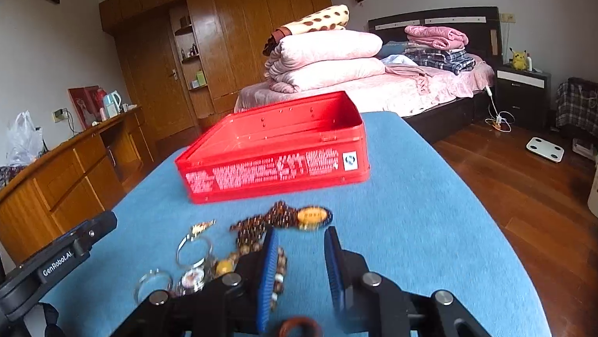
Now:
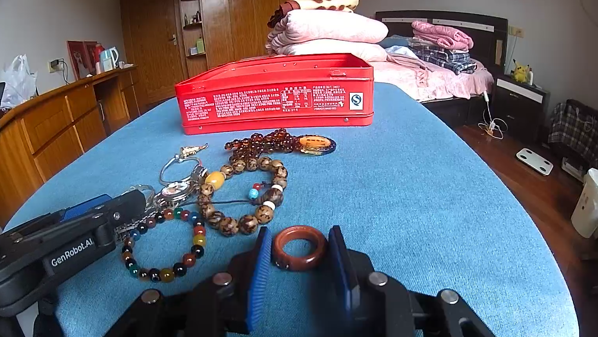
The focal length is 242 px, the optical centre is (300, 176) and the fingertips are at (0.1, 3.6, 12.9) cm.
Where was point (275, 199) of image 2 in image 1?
[277, 290]
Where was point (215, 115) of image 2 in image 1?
[217, 187]
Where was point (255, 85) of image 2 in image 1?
[250, 157]
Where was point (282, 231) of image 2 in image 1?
[284, 321]
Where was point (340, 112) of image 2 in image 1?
[336, 173]
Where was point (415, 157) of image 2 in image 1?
[409, 220]
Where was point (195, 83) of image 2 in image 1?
[193, 159]
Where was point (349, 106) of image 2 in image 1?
[344, 166]
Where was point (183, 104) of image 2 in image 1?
[186, 178]
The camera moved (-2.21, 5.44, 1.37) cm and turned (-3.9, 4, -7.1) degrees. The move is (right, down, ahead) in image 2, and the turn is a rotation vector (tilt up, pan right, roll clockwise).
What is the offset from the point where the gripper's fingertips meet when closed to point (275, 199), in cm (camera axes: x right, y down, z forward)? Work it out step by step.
Match in image 1: (277, 290)
Lens distortion: too large to triangulate
Depth by eye ≈ 15.1 cm
Right of the camera = (x − centre x) × depth / focal length = (275 − 300) × 15.1 / 242 = -1.6 cm
Down from the camera = (y − centre y) × depth / focal length = (199 − 176) × 15.1 / 242 = 1.4 cm
From the fingertips = (right, down, depth) − fingertips = (-1.6, 1.4, 15.1) − (0.1, 3.6, 12.9) = (-1.7, -2.2, 2.2) cm
Is that point where the fingertips would close? no
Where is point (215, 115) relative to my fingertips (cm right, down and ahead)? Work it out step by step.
Match in image 1: (217, 187)
Lens distortion: too large to triangulate
Depth by eye ≈ 27.7 cm
Right of the camera ≈ -10.4 cm
Down from the camera ≈ -7.4 cm
From the fingertips = (right, down, depth) − fingertips = (-10.4, -7.4, 27.7) − (0.1, 3.6, 12.9) = (-10.5, -11.0, 14.8) cm
Is that point where the fingertips would close? no
